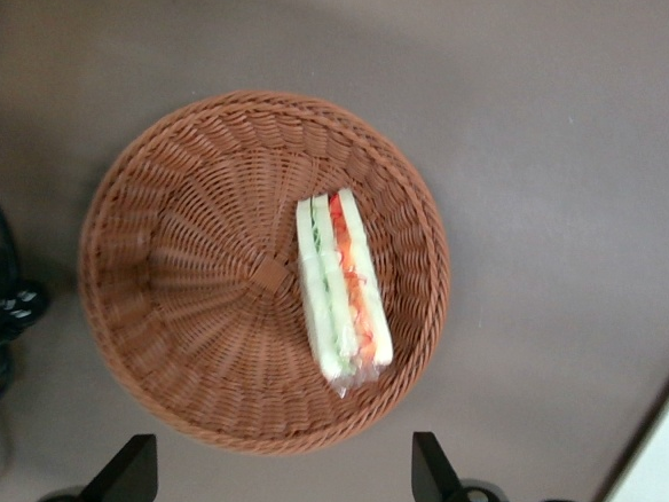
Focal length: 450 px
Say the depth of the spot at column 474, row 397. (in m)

Approx. 0.418m

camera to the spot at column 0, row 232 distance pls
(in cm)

Approx. 39.8cm

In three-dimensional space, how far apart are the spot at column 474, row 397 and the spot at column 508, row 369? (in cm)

Approx. 4.1cm

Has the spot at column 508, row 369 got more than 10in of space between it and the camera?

Yes

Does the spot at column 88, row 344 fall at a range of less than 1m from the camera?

Yes

